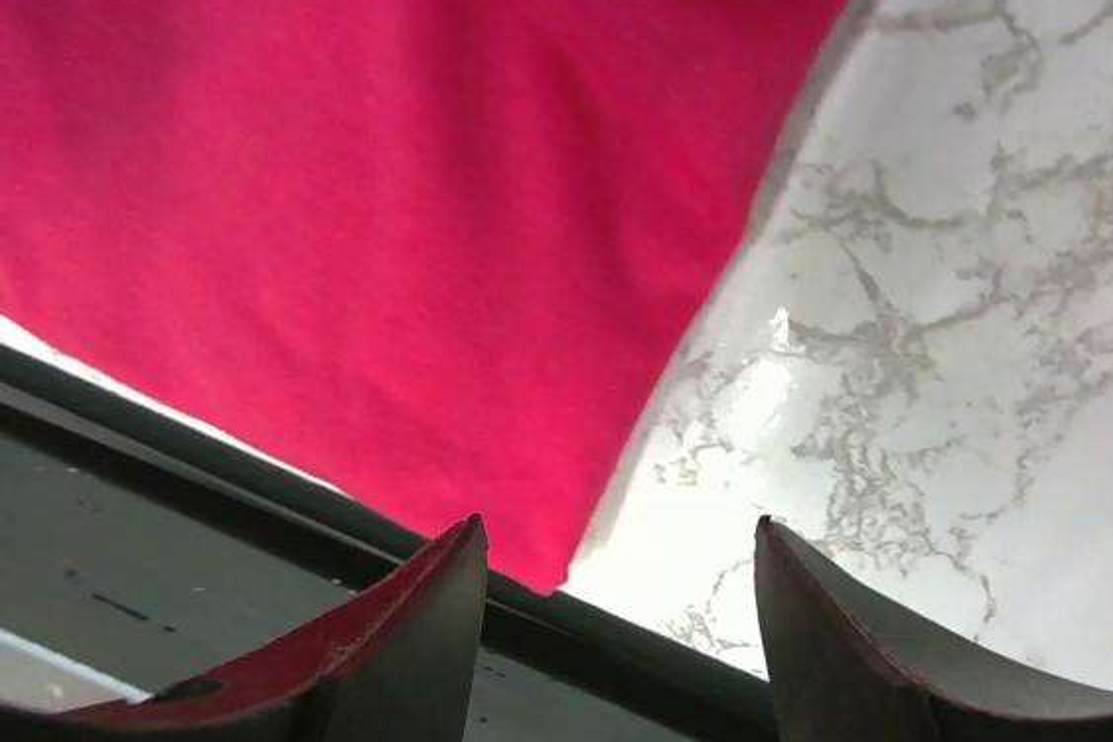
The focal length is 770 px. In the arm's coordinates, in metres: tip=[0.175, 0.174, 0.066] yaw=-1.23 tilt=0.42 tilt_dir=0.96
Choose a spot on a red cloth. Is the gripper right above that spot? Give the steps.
Red cloth: at (397, 214)
Spot straight below the gripper: (675, 402)
Error right in the picture ≈ -0.059 m
Error up in the picture ≈ 0.050 m
Picture right, in the arm's axes = (cos(yaw), sin(yaw)) = (cos(-1.23), sin(-1.23)) = (0.334, -0.942)
Picture up, in the arm's axes = (-sin(yaw), cos(yaw)) = (0.942, 0.334)
Move = error right · picture right + error up · picture up = -0.059 · (0.334, -0.942) + 0.050 · (0.942, 0.334) = (0.027, 0.072) m
New position = tip + move = (0.175, 0.174) + (0.027, 0.072) = (0.202, 0.246) m
Length of the move = √(0.027² + 0.072²) = 0.077 m
Lined up (within 0.02 m)? 0.077 ≥ 0.02, so no
